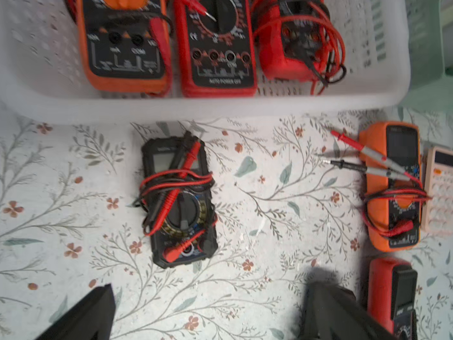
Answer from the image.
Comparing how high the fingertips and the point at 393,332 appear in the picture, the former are higher.
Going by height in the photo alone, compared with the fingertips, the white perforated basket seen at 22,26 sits higher.
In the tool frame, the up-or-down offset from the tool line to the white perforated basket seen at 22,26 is 11.3 cm up.
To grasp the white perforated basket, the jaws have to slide left.
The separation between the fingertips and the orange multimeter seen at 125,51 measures 19.6 cm.
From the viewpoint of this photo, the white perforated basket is 20.6 cm away.
